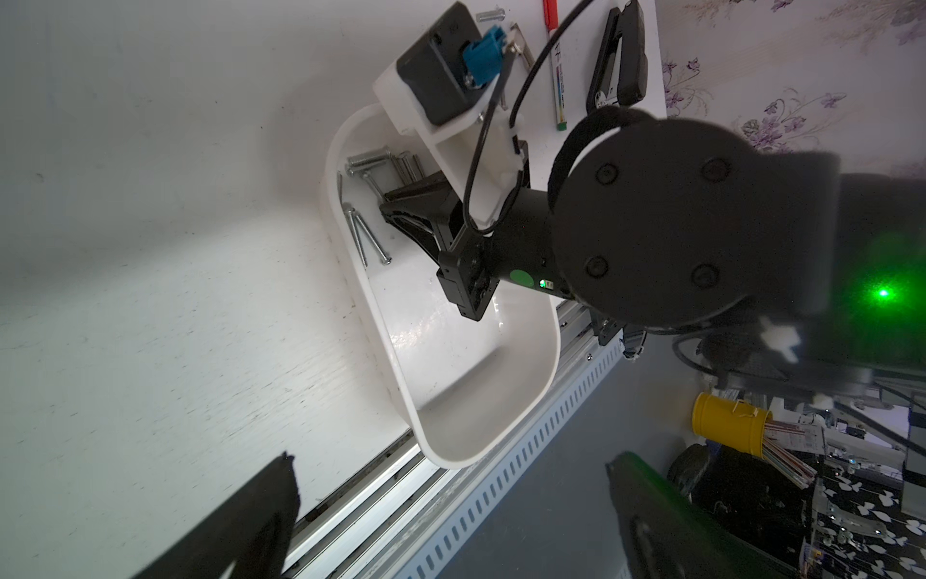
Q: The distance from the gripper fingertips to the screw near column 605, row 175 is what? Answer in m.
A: My estimate: 0.100m.
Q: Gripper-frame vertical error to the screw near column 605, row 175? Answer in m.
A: It's 0.069m up.
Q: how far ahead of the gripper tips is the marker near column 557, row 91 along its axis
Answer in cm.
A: Roughly 36.1cm.
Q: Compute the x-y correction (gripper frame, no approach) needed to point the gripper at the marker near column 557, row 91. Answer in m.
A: Move the gripper 0.114m right and 0.106m up.
